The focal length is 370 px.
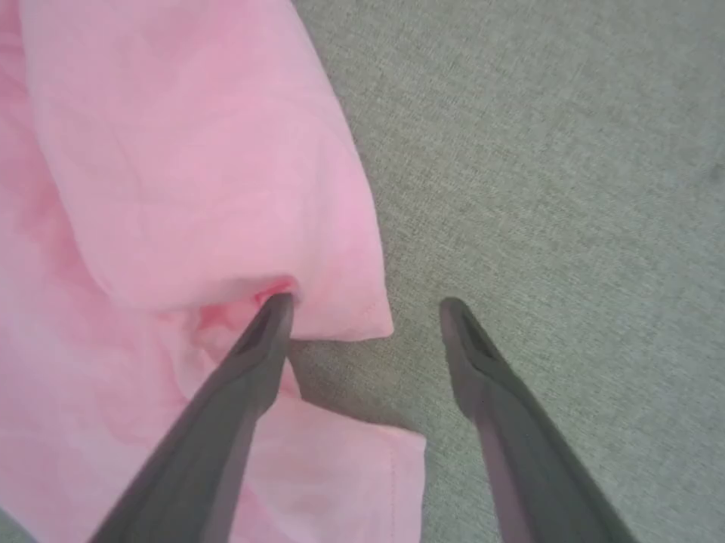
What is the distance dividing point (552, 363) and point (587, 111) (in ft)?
0.330

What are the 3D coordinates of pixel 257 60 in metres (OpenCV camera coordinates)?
(-0.033, -0.067, 0.116)

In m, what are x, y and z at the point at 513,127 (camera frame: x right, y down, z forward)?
(0.059, -0.057, 0.147)

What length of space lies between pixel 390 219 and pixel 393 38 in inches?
2.90

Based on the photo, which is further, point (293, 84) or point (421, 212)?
point (421, 212)

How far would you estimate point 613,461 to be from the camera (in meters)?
0.141

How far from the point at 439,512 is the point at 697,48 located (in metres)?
0.217

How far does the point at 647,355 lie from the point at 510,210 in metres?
0.076

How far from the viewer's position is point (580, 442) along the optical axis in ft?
0.463

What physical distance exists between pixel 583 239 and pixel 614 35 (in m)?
0.088

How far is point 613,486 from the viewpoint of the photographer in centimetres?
14.1

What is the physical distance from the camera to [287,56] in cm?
11.7

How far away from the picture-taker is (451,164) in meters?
0.145

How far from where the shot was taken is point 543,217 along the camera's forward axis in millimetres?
145

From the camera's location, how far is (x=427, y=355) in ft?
0.466

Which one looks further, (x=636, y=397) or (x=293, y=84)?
(x=636, y=397)

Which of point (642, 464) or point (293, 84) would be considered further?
point (642, 464)

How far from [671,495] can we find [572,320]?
0.258ft

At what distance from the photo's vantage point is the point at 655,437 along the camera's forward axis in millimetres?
142

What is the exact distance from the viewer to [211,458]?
6.2cm

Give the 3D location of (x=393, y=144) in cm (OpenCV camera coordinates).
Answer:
(1.2, -5.0, 14.5)
